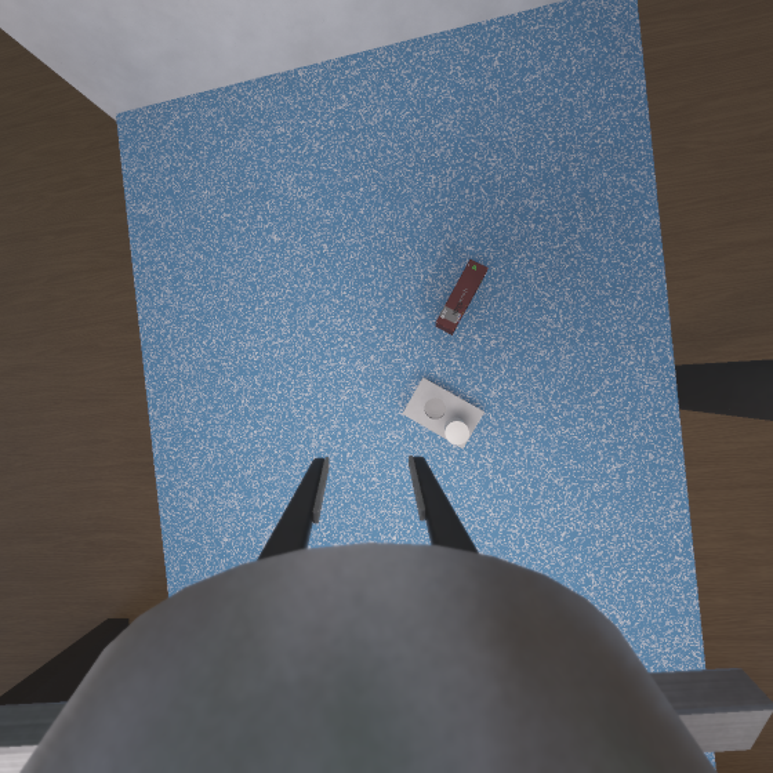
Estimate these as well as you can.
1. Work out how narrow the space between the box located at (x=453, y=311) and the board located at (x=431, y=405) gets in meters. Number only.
0.068
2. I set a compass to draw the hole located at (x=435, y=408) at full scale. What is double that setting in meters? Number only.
0.028
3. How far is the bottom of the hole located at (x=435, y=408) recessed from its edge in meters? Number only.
0.010
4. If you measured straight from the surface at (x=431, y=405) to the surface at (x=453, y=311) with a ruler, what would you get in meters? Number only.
0.127
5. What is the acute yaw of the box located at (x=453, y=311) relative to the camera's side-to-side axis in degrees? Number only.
61
